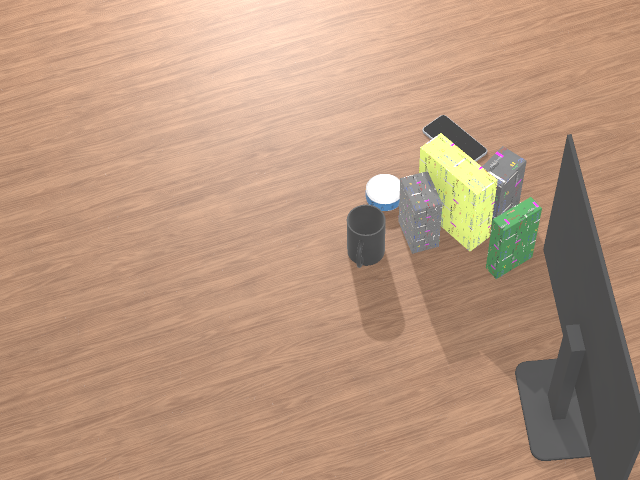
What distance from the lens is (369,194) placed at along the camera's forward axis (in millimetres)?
2750

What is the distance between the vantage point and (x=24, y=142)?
2.91 metres

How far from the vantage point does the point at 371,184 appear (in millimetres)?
2765

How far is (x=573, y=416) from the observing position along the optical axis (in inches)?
96.41

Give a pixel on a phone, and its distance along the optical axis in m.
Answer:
(455, 136), 2.873 m

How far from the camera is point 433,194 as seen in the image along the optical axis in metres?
2.59

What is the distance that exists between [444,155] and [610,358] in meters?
0.69

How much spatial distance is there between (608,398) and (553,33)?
124.9cm

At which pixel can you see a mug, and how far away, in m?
[366, 225], 2.694 m

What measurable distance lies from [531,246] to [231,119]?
783 millimetres

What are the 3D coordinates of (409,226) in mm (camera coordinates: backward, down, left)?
(-2651, -29, -192)

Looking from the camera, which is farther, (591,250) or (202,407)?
(202,407)

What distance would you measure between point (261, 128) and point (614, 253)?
2.827 feet

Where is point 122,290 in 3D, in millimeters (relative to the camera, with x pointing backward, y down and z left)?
(-2662, 109, 425)

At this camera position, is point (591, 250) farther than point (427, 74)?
No

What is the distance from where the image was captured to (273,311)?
2.62 meters

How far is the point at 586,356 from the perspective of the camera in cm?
222.8

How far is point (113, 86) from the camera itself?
118.27 inches
